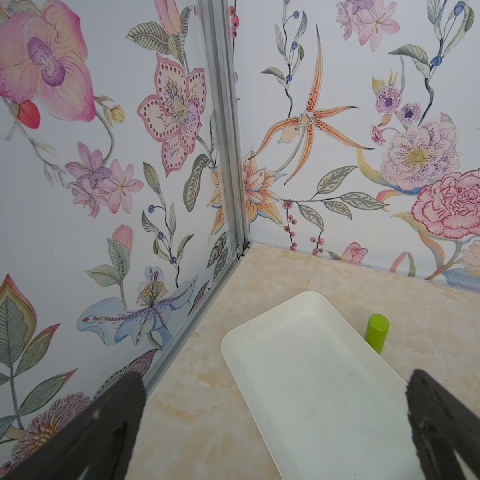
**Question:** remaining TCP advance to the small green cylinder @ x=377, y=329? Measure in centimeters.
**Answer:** About 23.0cm, forward only.

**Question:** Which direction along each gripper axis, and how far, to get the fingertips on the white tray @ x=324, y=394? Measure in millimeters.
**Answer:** Using the gripper's own axes, the move from the fingertips to the white tray @ x=324, y=394 is 67mm right, 269mm down and 179mm forward.

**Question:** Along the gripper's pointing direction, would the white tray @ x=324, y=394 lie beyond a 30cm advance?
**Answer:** no

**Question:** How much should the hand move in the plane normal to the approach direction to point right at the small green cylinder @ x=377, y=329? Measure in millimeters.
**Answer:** The sideways and vertical offset from the gripper's axis to the small green cylinder @ x=377, y=329 is 148mm right and 206mm down.

